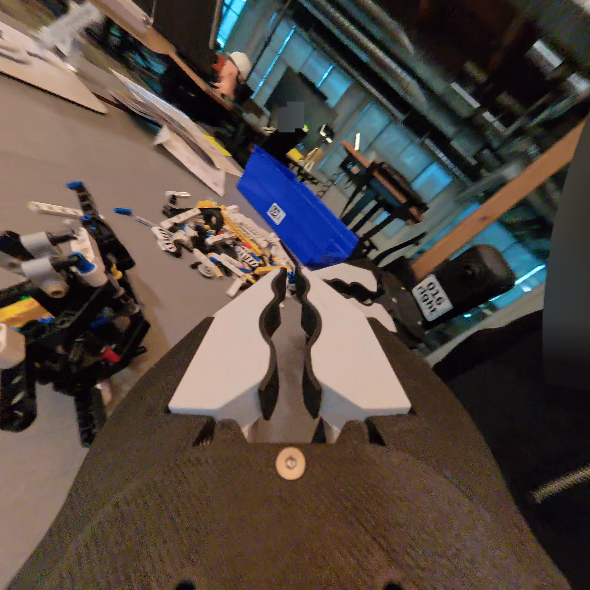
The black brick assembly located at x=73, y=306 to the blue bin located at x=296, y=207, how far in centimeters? Around 48.1 centimeters.
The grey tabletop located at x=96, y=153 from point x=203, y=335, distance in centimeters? Around 35.2 centimeters.
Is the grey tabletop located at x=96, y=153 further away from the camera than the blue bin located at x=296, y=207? No.
